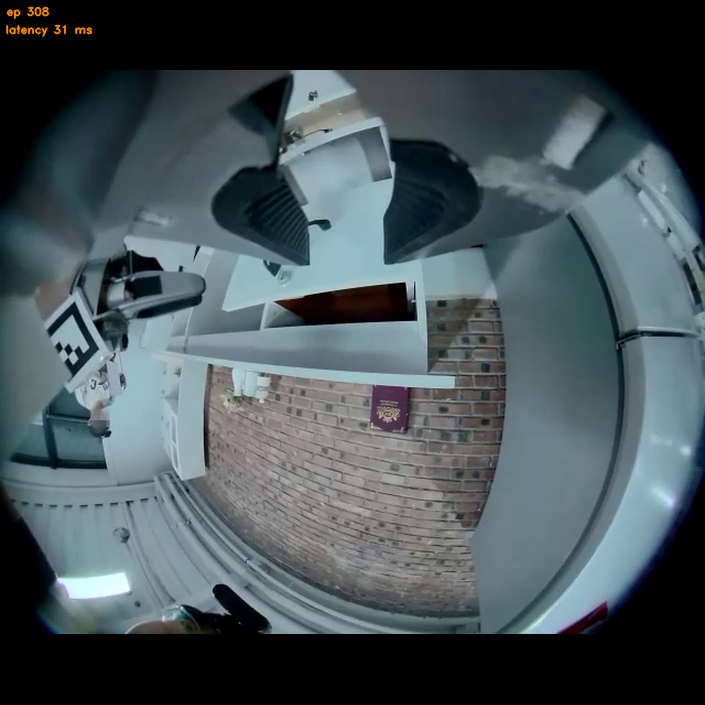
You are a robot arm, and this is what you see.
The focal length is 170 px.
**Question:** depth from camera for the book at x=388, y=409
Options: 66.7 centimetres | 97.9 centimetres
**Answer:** 66.7 centimetres

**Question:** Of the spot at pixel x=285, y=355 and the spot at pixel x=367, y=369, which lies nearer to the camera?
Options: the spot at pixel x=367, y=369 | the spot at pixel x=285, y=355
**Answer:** the spot at pixel x=367, y=369

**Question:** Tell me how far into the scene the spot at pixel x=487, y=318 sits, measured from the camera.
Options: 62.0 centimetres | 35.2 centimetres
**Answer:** 62.0 centimetres

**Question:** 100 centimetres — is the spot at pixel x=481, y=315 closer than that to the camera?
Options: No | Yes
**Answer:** Yes

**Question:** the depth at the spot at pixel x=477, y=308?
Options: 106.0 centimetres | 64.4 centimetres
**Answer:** 64.4 centimetres

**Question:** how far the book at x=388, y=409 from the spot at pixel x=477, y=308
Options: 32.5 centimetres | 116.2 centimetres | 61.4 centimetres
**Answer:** 61.4 centimetres

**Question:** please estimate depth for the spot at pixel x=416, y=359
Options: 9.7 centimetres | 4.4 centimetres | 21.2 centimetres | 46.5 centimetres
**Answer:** 21.2 centimetres

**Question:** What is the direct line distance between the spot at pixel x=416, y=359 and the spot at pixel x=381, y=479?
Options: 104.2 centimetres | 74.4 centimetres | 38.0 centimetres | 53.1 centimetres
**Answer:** 74.4 centimetres

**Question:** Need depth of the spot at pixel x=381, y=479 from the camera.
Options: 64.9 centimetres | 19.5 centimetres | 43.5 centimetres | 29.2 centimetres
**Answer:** 64.9 centimetres

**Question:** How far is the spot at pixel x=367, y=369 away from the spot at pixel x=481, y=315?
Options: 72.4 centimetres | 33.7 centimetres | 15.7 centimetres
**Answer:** 72.4 centimetres

